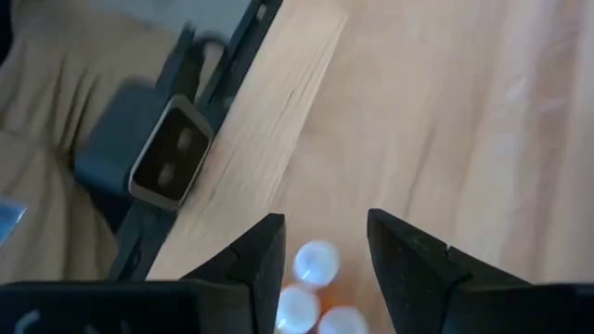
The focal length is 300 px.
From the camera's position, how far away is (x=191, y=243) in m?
0.156

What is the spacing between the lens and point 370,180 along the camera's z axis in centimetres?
16.3

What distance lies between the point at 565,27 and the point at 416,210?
157 mm

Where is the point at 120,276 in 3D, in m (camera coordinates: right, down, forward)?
(-0.092, 0.056, 0.153)

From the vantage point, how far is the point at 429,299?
6.6 centimetres

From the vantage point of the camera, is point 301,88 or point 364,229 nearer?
point 364,229

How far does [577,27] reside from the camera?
0.187 meters

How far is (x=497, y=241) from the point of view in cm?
15.2

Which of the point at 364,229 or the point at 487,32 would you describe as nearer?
the point at 364,229

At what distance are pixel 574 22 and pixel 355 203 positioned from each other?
184 millimetres

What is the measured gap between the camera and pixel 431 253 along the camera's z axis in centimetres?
7.0

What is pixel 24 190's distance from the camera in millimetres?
391

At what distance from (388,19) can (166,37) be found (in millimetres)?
367

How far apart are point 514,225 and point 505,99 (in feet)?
0.242

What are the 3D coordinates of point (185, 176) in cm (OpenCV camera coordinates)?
(-5.6, 0.4, 14.7)

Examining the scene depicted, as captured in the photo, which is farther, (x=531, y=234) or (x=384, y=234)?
(x=531, y=234)

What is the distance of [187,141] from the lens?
140 millimetres

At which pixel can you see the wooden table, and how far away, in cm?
(445, 121), 17.2 cm
